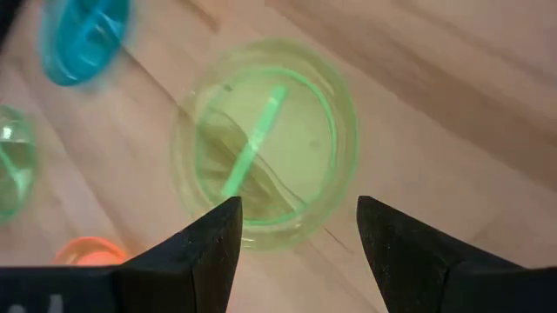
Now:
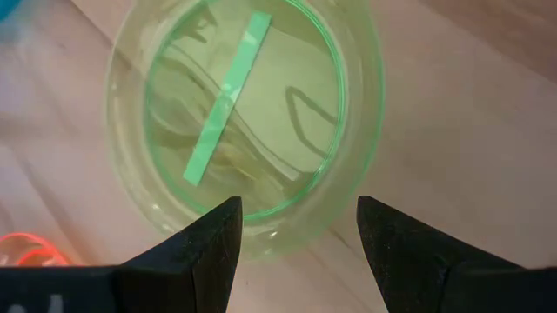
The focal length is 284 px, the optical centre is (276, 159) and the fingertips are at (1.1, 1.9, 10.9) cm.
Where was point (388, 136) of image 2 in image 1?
[362, 174]
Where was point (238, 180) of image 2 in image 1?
[259, 196]
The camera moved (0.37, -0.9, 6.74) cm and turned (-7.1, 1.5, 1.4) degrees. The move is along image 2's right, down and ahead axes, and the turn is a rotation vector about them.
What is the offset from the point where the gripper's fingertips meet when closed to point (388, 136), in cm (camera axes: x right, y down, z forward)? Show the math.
Same point in image 1: (362, 174)
Lens distortion: small
Corrected for the turn = (362, 174) rotated by (7.1, -1.5, -1.4) degrees = (354, 137)
Parallax in x = 354 - 388 = -34 px
Pixels from centre = 354 - 276 = 78 px
Depth = (focal length * move right - pixels from centre * move ahead) / parallax = (284 * 0.37 - 78 * 6.74) / (-34) = (105.08 - 525.72) / (-34) = -420.64 / (-34) = 12.4 cm
Right of the camera = (x - centre x) * depth / focal length = (388 - 276) * 12.4 / 284 = 4.9 cm
Down from the camera = (y - centre y) * depth / focal length = (136 - 159) * 12.4 / 284 = -1.0 cm
From the fingertips = (right, down, depth) - fingertips = (4.9, -1.0, 12.4) - (1.1, 1.9, 10.9) = (3.8, -2.9, 1.5) cm
Between the fingers? no
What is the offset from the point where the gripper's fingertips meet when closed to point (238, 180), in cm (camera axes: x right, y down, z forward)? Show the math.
Same point in image 1: (259, 196)
Lens distortion: small
Corrected for the turn = (259, 196) rotated by (7.1, -1.5, -1.4) degrees = (252, 161)
Parallax in y = 161 - 180 = -19 px
Pixels from centre = 161 - 159 = 2 px
Depth = (focal length * move down - pixels from centre * move ahead) / parallax = (284 * (-0.9) - 2 * 6.74) / (-19) = (-255.6 - 13.48) / (-19) = -269.08 / (-19) = 14.2 cm
Right of the camera = (x - centre x) * depth / focal length = (238 - 276) * 14.2 / 284 = -1.9 cm
Down from the camera = (y - centre y) * depth / focal length = (180 - 159) * 14.2 / 284 = 1.1 cm
From the fingertips = (right, down, depth) - fingertips = (-1.9, 1.1, 14.2) - (1.1, 1.9, 10.9) = (-3.0, -0.8, 3.3) cm
Between the fingers? no
